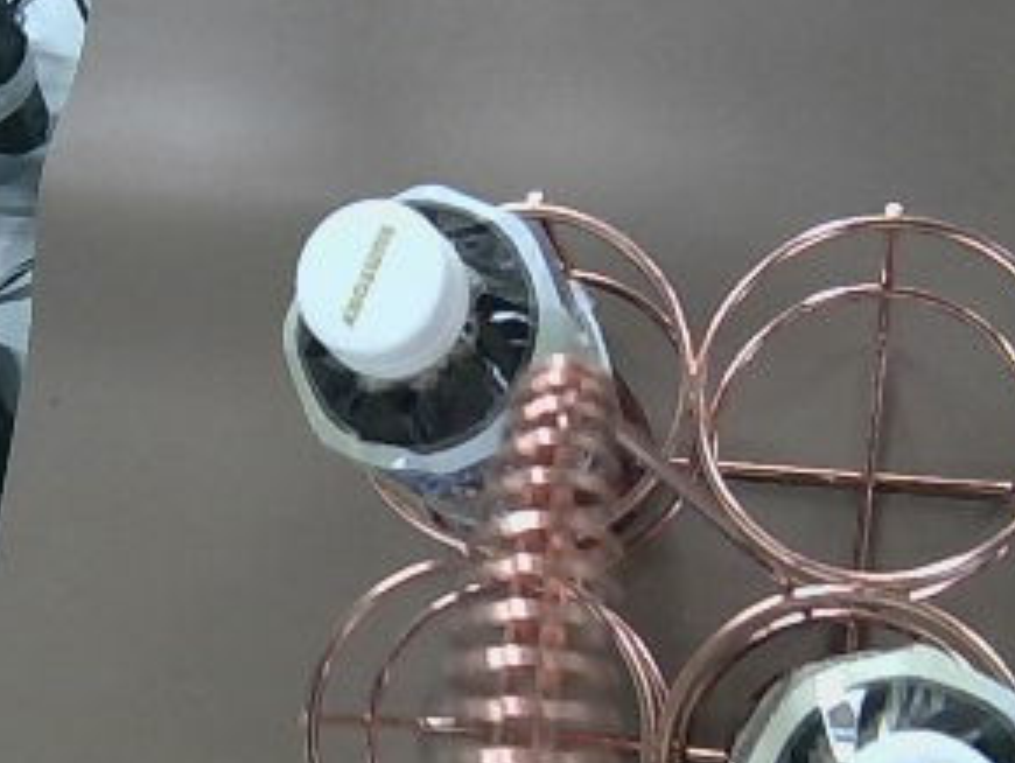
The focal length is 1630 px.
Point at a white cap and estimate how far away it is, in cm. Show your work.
Position in the image: (386, 288)
Edges: (319, 226), (445, 352)
Apparent size = √((445 − 319)² + (352 − 226)²) = 178 px
Actual size ≈ 3.3 cm
Depth = focal length × actual size / apparent size = 1630 × 3.3 / 178 = 30.2 cm
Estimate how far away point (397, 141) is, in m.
0.53
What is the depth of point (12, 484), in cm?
55.4
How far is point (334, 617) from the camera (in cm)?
52.4
